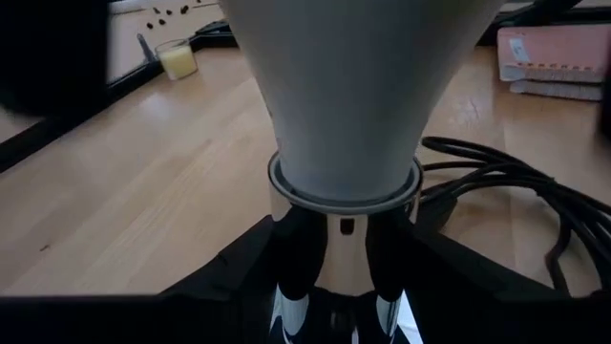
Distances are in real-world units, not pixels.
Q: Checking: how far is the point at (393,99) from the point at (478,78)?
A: around 33.8 cm
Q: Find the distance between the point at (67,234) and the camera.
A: around 24.0 cm
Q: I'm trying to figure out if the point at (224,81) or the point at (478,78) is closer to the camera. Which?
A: the point at (478,78)
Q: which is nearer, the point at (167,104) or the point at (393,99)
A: the point at (393,99)
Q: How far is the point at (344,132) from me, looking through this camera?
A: around 6.1 cm
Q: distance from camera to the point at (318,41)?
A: around 4.8 cm
